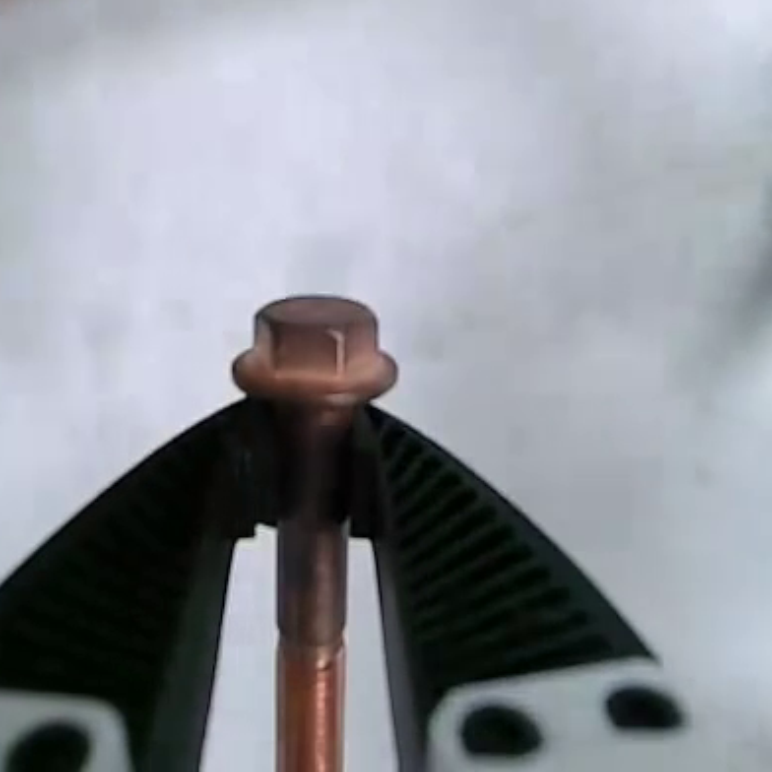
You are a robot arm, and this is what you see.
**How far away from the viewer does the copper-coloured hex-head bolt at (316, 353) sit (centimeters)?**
12.7 cm

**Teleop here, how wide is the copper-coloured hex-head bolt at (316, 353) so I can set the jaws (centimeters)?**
1.9 cm

